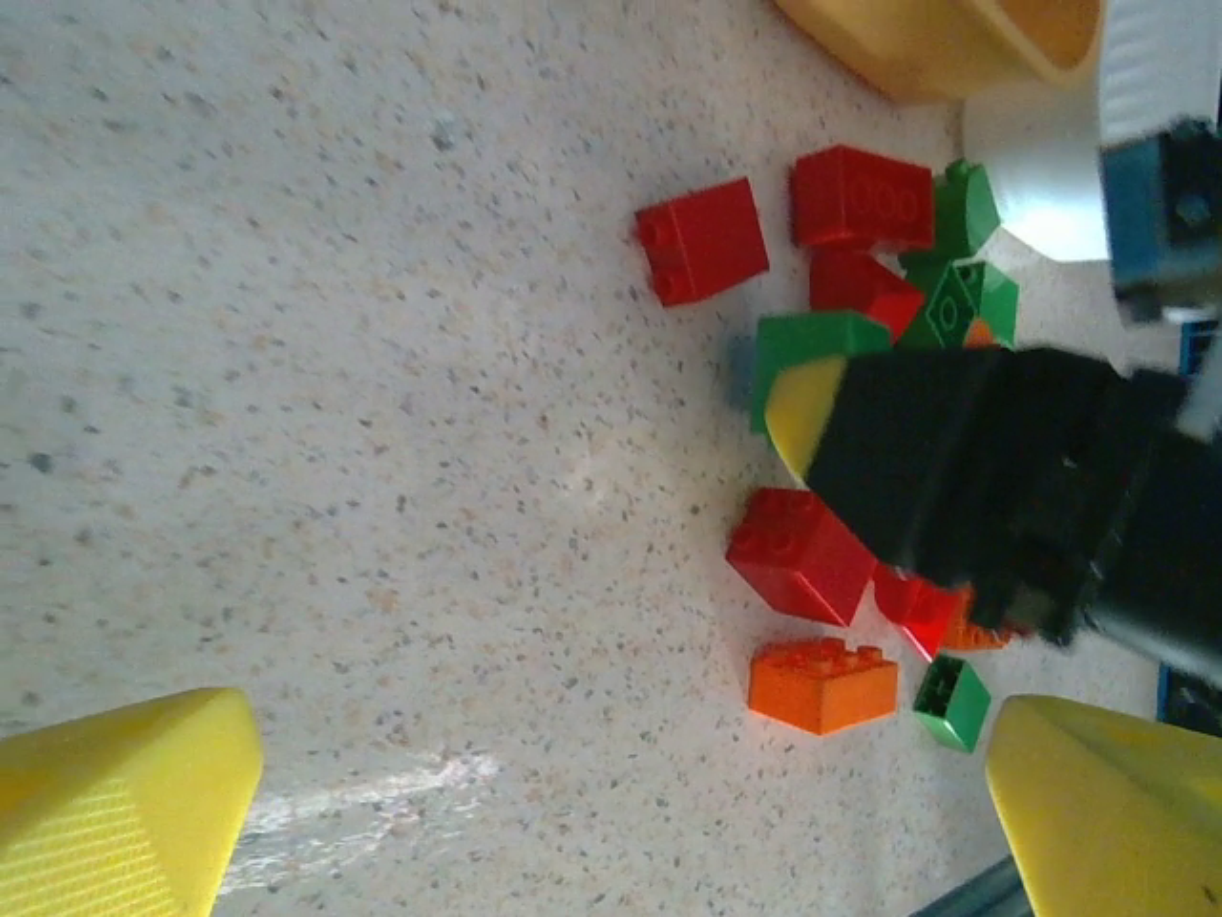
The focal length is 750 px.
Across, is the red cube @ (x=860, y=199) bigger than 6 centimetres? Nope
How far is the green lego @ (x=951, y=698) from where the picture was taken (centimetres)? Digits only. 34.1
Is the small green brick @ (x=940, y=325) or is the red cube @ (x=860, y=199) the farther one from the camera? small green brick
